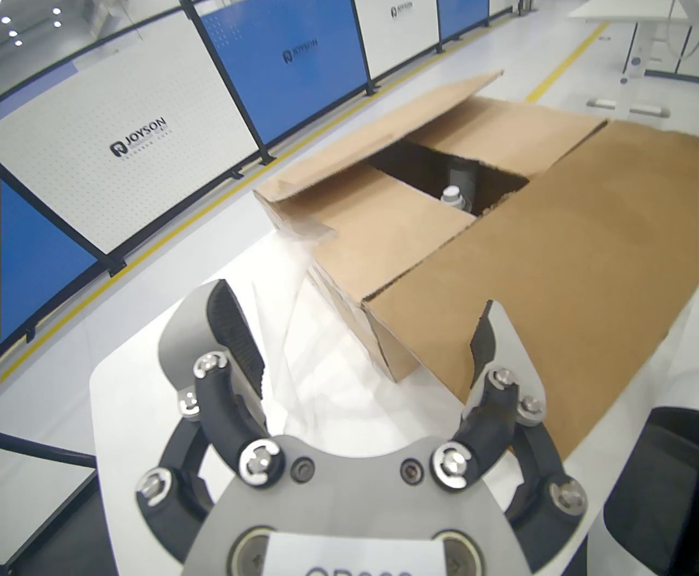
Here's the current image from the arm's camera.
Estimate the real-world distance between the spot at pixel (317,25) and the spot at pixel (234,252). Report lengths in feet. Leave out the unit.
6.9
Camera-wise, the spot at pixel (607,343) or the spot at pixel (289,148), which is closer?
spot at pixel (607,343)
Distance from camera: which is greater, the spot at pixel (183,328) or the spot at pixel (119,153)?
spot at pixel (119,153)
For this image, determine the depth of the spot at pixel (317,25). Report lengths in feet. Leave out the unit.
6.8
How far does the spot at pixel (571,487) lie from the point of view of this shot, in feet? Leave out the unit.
0.2
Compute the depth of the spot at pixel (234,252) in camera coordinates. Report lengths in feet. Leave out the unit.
5.3
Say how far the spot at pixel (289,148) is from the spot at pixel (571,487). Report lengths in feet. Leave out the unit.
8.9
